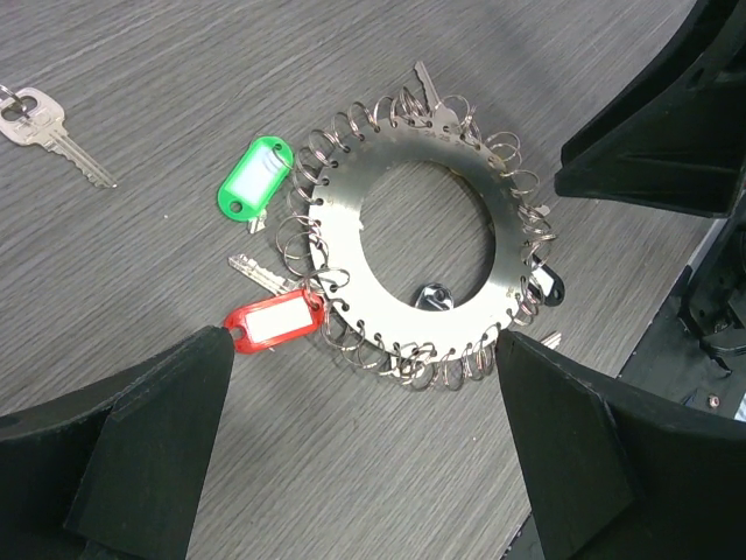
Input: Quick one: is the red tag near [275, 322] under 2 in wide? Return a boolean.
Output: True
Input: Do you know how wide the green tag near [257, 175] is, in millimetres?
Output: 22 mm
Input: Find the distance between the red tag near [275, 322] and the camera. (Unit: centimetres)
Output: 21.6 cm
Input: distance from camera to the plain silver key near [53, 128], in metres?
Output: 0.194 m
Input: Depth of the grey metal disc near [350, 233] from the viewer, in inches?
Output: 9.4 in
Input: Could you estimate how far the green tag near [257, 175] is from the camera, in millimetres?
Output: 222 mm
